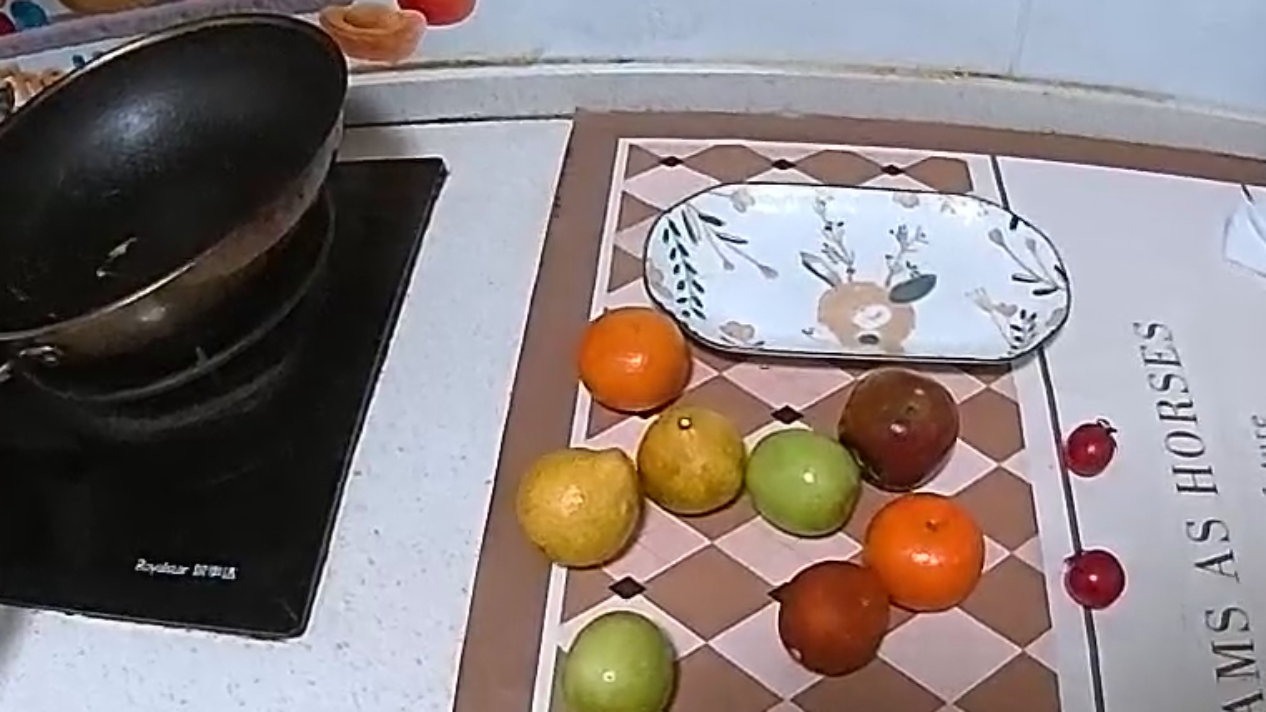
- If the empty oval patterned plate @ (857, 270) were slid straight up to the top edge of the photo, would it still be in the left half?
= no
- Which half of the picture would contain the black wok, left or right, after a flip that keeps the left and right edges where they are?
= left
